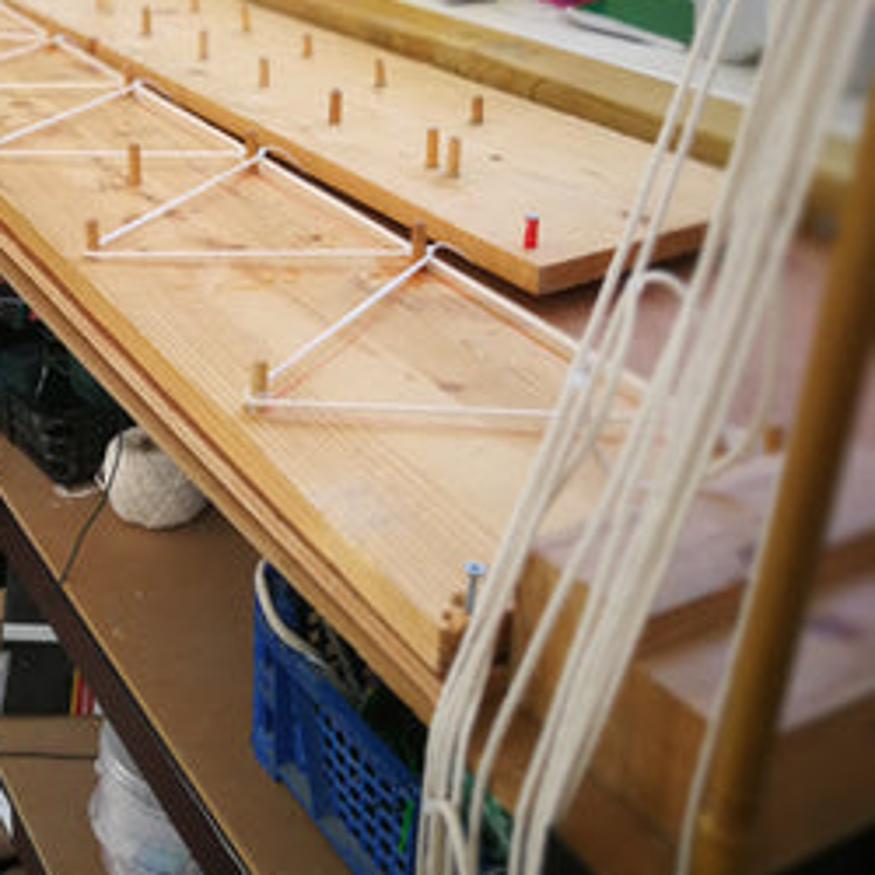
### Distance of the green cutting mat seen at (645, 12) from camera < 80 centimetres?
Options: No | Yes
No

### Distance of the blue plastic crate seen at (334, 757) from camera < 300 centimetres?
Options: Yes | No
Yes

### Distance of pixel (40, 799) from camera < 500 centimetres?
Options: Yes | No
Yes

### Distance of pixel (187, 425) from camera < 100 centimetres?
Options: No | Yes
No

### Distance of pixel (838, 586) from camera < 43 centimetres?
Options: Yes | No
No

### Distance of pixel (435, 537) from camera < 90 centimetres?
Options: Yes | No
No

